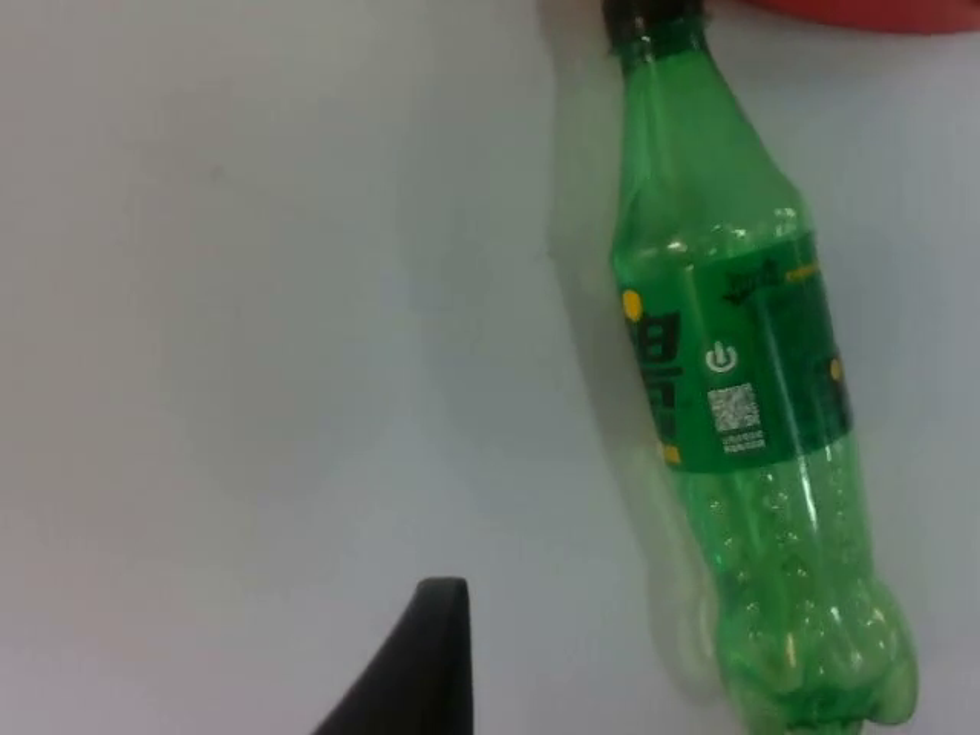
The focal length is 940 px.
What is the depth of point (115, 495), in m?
0.26
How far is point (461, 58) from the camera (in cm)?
29.5
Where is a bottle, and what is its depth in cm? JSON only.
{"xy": [715, 267], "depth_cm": 26.7}
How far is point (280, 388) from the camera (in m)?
0.27
